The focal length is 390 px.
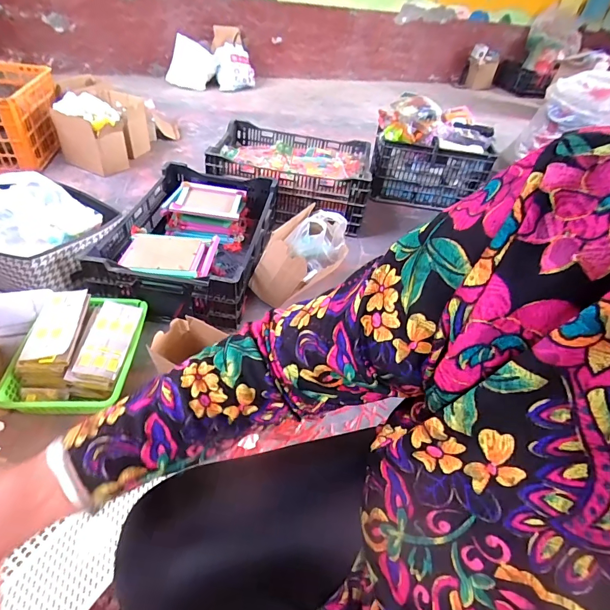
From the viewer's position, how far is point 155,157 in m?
1.87

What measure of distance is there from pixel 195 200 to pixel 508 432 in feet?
4.23

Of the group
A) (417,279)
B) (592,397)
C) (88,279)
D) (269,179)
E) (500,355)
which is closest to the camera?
(592,397)

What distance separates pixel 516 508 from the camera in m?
0.19

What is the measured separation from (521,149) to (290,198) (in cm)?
102.1

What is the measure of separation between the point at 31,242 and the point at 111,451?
3.649 ft

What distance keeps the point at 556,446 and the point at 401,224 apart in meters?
1.61

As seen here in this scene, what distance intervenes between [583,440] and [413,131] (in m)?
1.68

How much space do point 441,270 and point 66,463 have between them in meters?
0.28

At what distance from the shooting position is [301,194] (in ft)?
4.82

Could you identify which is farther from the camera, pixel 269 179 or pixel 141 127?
pixel 141 127

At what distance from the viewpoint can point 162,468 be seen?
11.64 inches

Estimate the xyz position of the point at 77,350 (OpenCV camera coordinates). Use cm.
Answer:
(-49.5, 9.9, 84.7)

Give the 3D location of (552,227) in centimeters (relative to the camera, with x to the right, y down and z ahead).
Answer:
(10.6, -3.3, 16.6)

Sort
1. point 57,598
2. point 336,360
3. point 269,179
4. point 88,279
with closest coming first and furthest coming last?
point 336,360
point 57,598
point 88,279
point 269,179

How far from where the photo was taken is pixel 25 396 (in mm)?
834

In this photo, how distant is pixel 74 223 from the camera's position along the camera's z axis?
1109 mm

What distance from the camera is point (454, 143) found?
1.63 meters

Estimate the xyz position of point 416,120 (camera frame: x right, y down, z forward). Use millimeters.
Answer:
(469, -779, 1644)

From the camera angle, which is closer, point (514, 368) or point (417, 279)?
point (514, 368)

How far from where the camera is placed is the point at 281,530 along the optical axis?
33.1 cm

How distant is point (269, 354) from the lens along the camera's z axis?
0.33 metres

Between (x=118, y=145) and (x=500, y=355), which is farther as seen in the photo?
(x=118, y=145)
